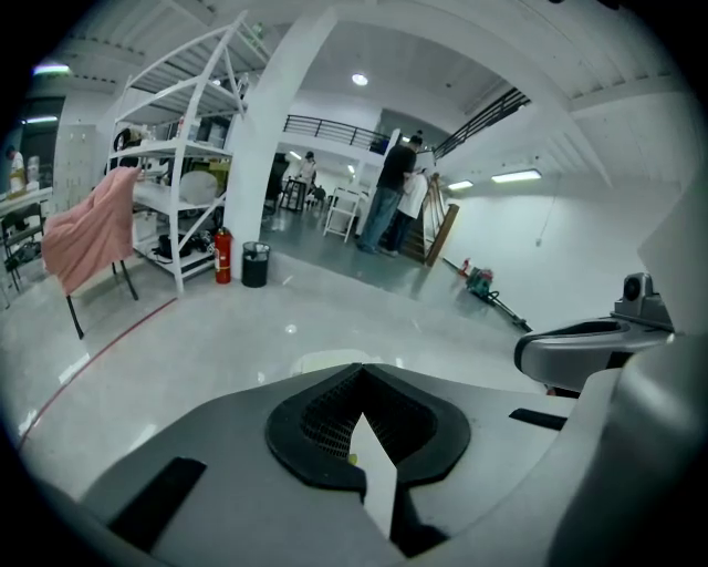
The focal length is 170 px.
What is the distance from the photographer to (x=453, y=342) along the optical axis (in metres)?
1.50

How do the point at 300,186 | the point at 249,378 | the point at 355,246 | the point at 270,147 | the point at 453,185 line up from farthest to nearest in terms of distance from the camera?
1. the point at 453,185
2. the point at 300,186
3. the point at 355,246
4. the point at 270,147
5. the point at 249,378

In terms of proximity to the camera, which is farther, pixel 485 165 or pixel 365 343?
pixel 485 165

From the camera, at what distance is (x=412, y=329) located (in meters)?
1.49

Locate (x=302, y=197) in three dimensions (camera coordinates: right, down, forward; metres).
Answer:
(-1.320, -2.067, 3.682)

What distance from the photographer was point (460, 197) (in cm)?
463.9

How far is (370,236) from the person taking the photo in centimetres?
229.2

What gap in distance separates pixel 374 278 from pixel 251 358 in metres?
1.17

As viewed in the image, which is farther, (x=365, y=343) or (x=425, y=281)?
(x=425, y=281)

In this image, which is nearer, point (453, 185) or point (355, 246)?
point (355, 246)

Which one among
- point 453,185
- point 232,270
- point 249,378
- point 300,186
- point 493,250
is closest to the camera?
point 249,378

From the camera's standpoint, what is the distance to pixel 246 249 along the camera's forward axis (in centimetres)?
118.2

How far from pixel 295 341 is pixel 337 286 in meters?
0.60

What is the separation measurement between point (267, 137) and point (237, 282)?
1.18 metres

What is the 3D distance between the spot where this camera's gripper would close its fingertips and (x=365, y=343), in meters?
1.12

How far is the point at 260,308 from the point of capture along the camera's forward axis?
43.78 inches

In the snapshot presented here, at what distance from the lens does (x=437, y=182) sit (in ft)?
12.63

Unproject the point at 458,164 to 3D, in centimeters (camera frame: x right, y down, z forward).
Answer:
(243.9, -286.7, 317.4)

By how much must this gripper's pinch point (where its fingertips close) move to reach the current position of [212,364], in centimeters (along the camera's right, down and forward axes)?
(-72.6, 35.4, 52.1)

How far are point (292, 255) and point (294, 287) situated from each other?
291mm

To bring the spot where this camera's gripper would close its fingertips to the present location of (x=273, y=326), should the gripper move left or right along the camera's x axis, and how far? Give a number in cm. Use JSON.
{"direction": "left", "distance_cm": 55.8}

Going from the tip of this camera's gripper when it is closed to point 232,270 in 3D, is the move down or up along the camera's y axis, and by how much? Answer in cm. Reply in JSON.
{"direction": "up", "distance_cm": 16.0}

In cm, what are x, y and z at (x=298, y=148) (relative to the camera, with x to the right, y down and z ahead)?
(-248.0, -564.0, 570.7)

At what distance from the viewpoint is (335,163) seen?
6.48 metres

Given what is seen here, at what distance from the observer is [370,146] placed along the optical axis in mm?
5404

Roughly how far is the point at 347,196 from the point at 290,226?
926 mm

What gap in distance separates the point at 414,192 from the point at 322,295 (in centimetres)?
201.5
